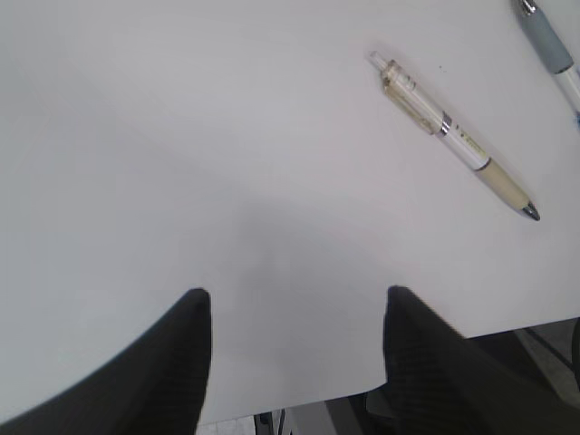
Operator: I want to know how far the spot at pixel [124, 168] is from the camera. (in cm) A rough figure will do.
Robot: That's 25 cm.
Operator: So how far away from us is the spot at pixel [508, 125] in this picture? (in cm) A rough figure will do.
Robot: Approximately 28 cm.
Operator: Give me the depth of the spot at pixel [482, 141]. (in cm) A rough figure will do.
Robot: 28 cm.
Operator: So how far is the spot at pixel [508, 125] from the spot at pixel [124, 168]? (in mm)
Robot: It's about 234 mm.
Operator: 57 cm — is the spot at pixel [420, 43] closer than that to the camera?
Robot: yes
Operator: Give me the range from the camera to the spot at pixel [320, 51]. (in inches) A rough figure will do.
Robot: It's 10 in away.
